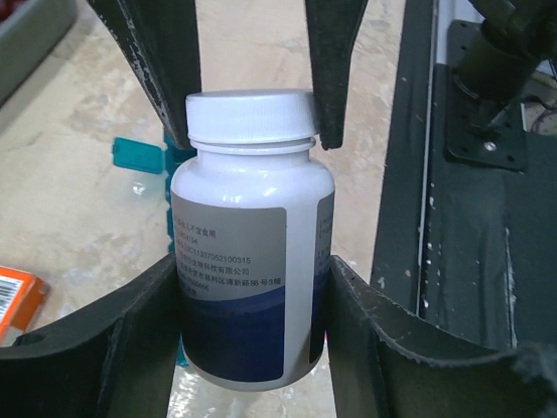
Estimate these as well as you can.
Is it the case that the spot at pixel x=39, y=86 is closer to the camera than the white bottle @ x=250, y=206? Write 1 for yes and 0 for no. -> 0
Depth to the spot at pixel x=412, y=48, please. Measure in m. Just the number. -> 0.436
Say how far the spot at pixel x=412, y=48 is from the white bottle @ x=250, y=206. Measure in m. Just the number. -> 0.412
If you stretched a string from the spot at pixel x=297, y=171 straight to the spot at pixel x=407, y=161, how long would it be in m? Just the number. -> 0.277
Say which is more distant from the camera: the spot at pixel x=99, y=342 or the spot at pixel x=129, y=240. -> spot at pixel x=129, y=240
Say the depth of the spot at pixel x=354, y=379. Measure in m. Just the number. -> 0.092
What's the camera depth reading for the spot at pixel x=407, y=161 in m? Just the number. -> 0.357
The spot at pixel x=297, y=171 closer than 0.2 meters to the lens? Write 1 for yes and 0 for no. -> 1
